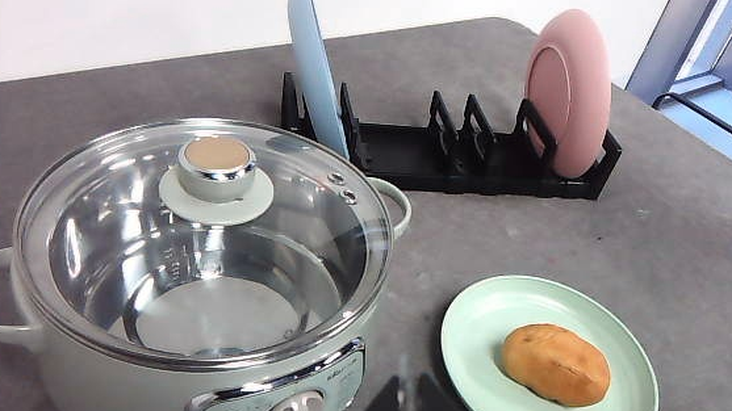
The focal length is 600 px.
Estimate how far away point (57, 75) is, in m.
0.74
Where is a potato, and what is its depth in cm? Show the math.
Position in the image: (548, 357)
Endpoints: (506, 338), (606, 388)
Size in the image = √((606 − 506)² + (388 − 338)²) = 112 px
Actual size ≈ 9.3 cm
Distance = focal length × actual size / size in the image = 600 × 9.3 / 112 = 49.8 cm
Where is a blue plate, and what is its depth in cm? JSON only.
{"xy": [312, 58], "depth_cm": 55.9}
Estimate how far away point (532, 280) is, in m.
0.61
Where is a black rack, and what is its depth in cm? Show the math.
Position in the image: (440, 158)
Endpoints: (474, 192), (481, 109)
Size in the image = √((481 − 474)² + (192 − 109)²) = 83 px
Actual size ≈ 10.7 cm
Distance = focal length × actual size / size in the image = 600 × 10.7 / 83 = 77.3 cm
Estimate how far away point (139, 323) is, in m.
0.46
